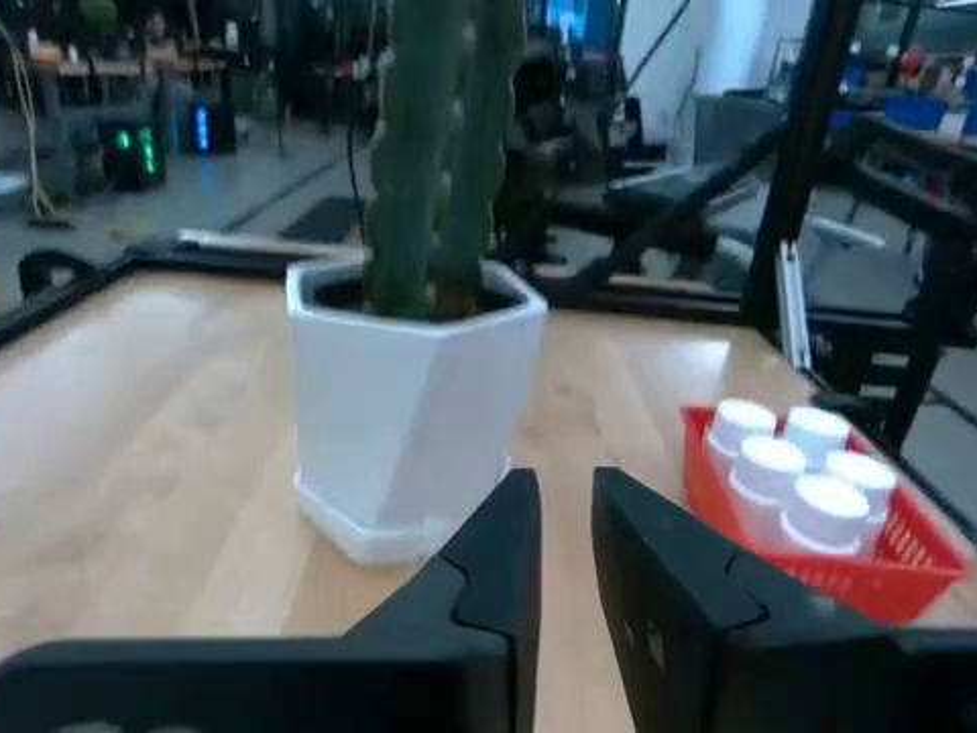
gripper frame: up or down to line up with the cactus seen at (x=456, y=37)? up
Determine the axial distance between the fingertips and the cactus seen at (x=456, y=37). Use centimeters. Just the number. 21.8
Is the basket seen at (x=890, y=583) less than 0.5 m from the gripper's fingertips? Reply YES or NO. YES
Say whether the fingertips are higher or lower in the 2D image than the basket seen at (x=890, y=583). higher
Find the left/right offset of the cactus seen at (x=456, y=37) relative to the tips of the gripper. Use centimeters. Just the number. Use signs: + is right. -3.0
